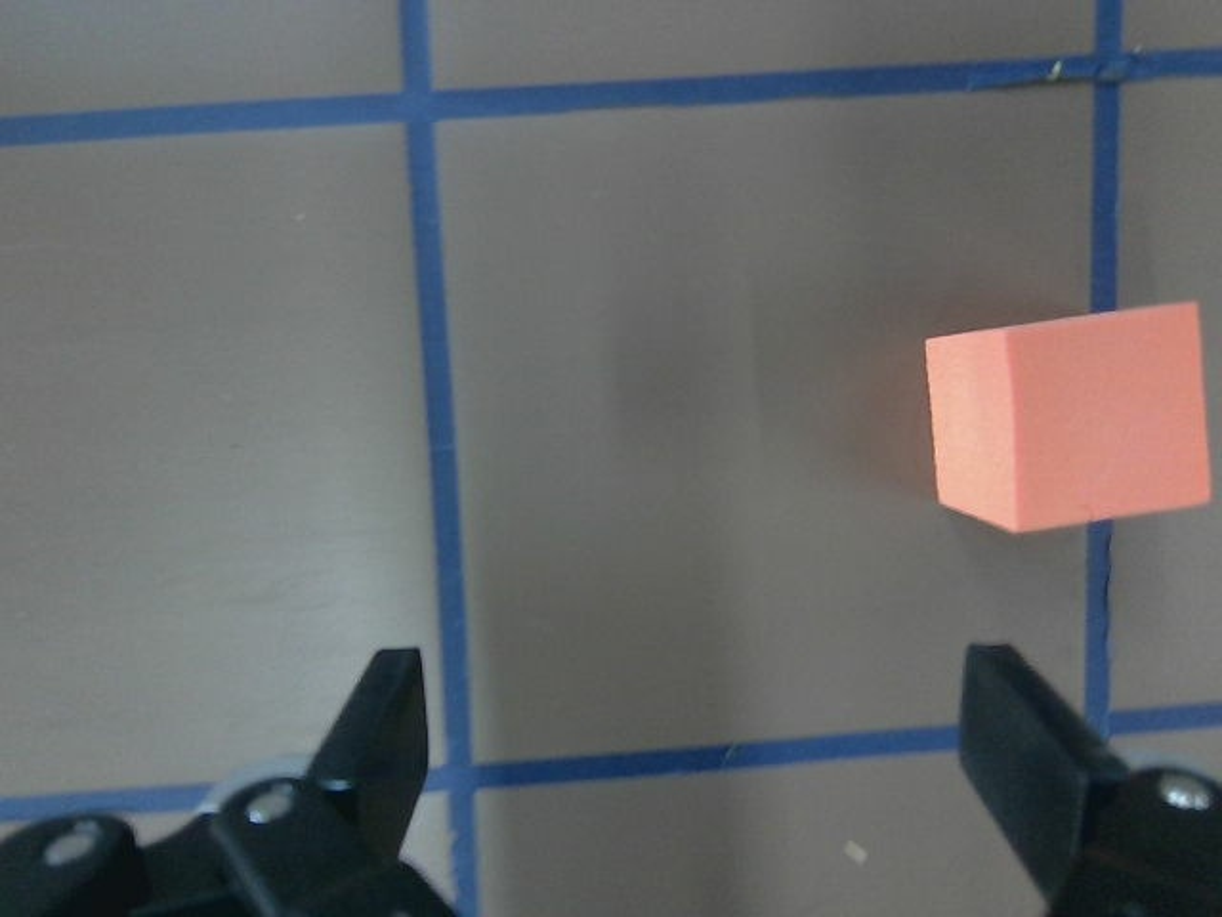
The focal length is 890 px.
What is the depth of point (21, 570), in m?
0.319
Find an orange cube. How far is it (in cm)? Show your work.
Position in the image: (1066, 419)
Opposite edges: (1057, 320), (1083, 523)
Apparent size = sqrt((1083 - 1057)**2 + (523 - 320)**2) = 205 px
Actual size ~ 6.2 cm
Distance = focal length * actual size / apparent size = 890 * 6.2 / 205 = 26.9 cm
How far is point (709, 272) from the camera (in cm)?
31.8
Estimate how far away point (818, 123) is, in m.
0.314
